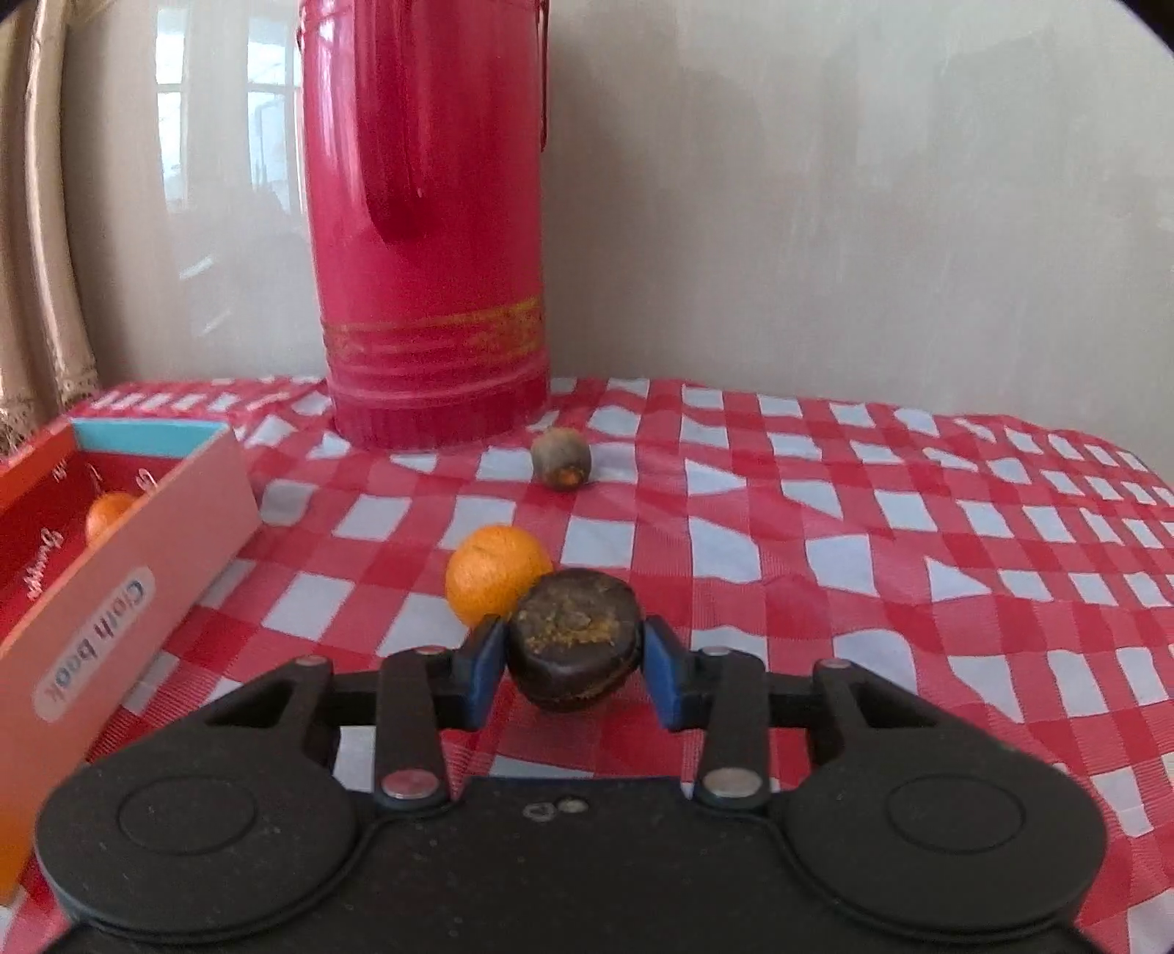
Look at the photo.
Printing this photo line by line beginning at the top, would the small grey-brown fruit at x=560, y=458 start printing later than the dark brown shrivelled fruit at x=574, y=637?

no

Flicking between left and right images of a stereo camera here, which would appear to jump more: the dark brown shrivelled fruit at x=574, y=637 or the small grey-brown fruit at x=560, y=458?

the dark brown shrivelled fruit

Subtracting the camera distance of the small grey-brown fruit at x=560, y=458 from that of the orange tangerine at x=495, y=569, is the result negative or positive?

negative

